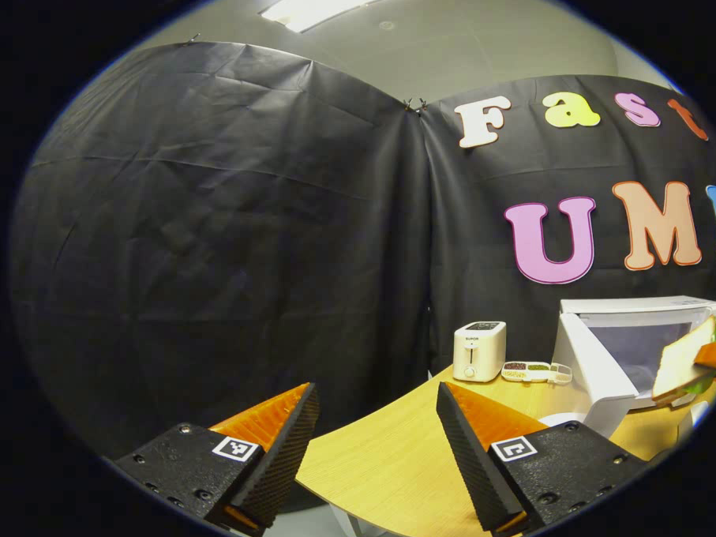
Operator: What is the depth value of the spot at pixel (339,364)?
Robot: Its depth is about 61.2cm.
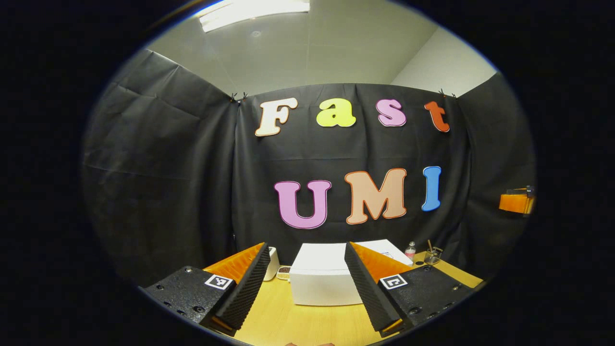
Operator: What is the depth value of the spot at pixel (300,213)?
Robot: Its depth is about 78.9cm.
